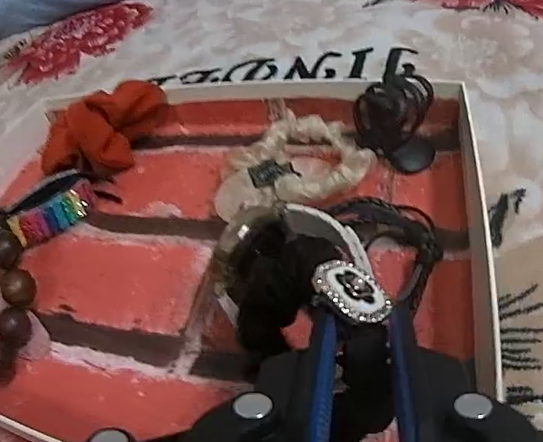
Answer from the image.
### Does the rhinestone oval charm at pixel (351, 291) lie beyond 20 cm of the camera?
Nope

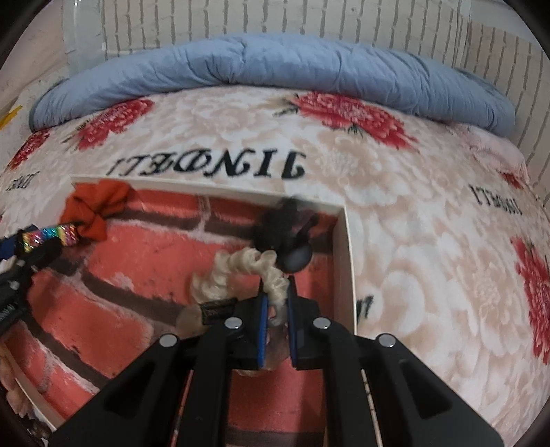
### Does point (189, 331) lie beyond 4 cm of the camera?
Yep

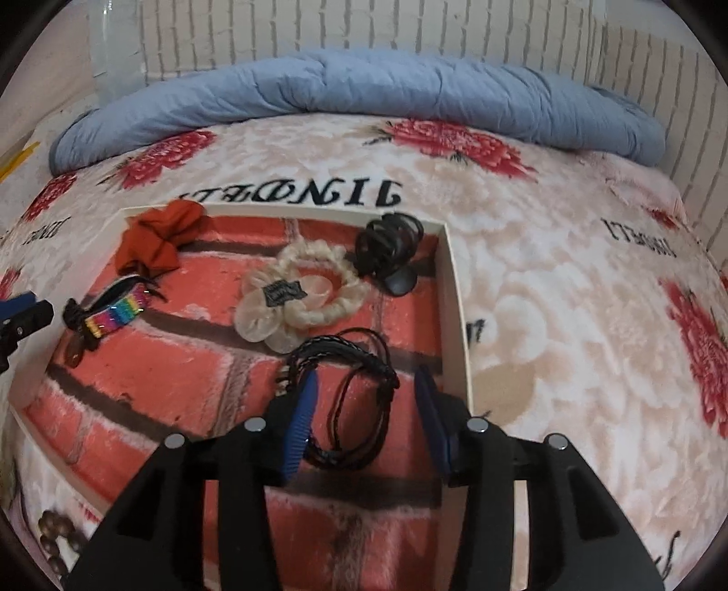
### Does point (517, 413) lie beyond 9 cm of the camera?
Yep

